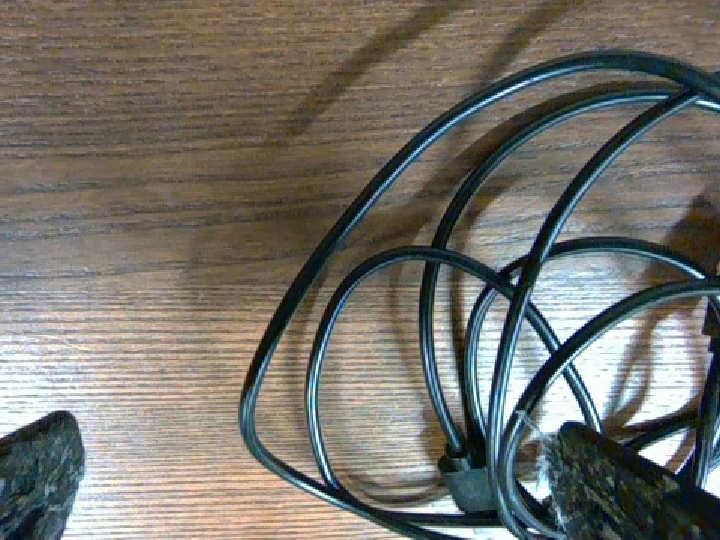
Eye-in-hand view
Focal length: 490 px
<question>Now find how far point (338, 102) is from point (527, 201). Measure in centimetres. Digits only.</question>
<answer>5.4</answer>
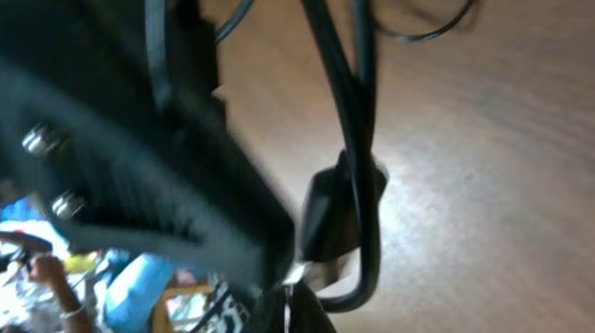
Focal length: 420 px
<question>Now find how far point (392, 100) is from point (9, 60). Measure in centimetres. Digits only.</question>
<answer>23.9</answer>
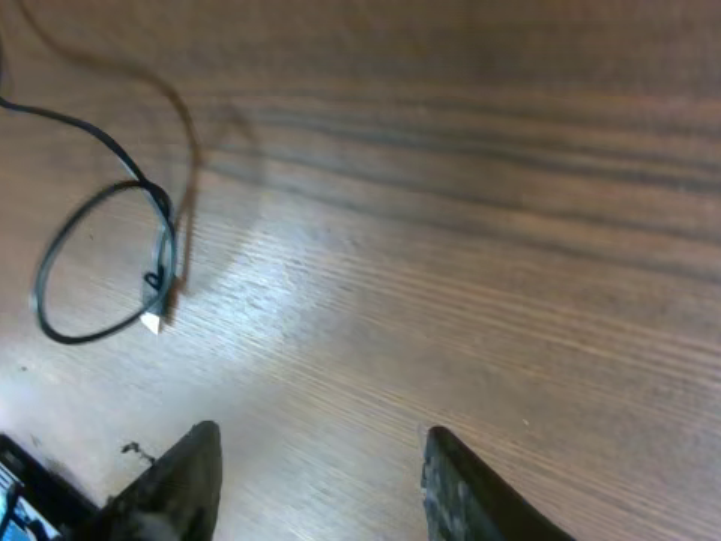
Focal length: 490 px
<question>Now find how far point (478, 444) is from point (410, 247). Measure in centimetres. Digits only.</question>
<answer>6.7</answer>
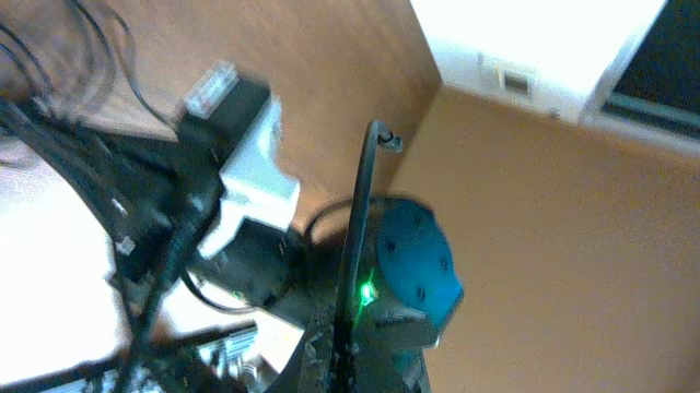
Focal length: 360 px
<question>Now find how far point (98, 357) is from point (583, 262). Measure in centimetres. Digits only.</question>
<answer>96.2</answer>
